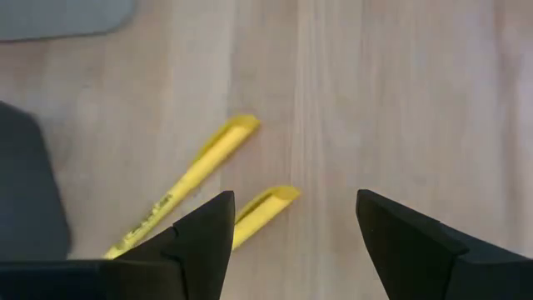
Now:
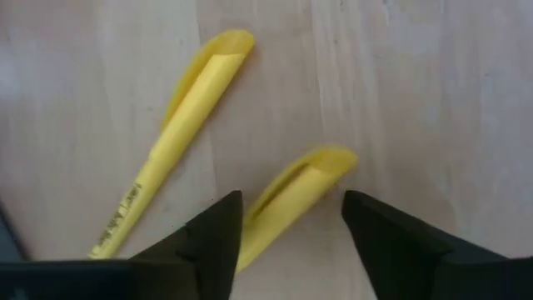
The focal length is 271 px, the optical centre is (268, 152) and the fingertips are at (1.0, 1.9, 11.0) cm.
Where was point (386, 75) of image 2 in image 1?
[330, 156]
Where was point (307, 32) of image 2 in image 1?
[290, 124]
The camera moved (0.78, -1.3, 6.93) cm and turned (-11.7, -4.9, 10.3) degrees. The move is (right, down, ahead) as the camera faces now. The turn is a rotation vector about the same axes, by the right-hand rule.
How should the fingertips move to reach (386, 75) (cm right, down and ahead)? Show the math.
Match in image 1: (330, 156)
Lens distortion: small
Without the rotation = (330, 156) rotated by (11.7, 4.9, -10.3) degrees = (351, 86)
Parallax in x = 351 - 386 = -35 px
Pixels from centre = 351 - 268 = 83 px
Depth = (focal length * move right - pixels from centre * move ahead) / parallax = (271 * 0.78 - 83 * 6.93) / (-35) = (211.38 - 575.19) / (-35) = -363.81 / (-35) = 10.4 cm
Right of the camera = (x - centre x) * depth / focal length = (386 - 268) * 10.4 / 271 = 4.5 cm
Down from the camera = (y - centre y) * depth / focal length = (75 - 152) * 10.4 / 271 = -3.0 cm
From the fingertips = (right, down, depth) - fingertips = (4.5, -3.0, 10.4) - (1.0, 1.9, 11.0) = (3.5, -4.9, -0.6) cm
Would closing now pinch that exact spot? no
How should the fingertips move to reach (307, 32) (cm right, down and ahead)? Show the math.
Match in image 1: (290, 124)
Lens distortion: small
Without the rotation = (290, 124) rotated by (11.7, 4.9, -10.3) degrees = (304, 60)
Parallax in y = 60 - 32 = 28 px
Pixels from centre = 60 - 152 = -92 px
Depth = (focal length * move down - pixels from centre * move ahead) / parallax = (271 * (-1.3) - (-92) * 6.93) / 28 = (-352.3 - (-637.56)) / 28 = 285.26 / 28 = 10.2 cm
Right of the camera = (x - centre x) * depth / focal length = (307 - 268) * 10.2 / 271 = 1.5 cm
Down from the camera = (y - centre y) * depth / focal length = (32 - 152) * 10.2 / 271 = -4.5 cm
From the fingertips = (right, down, depth) - fingertips = (1.5, -4.5, 10.2) - (1.0, 1.9, 11.0) = (0.5, -6.4, -0.8) cm
Would closing now pinch that exact spot? no
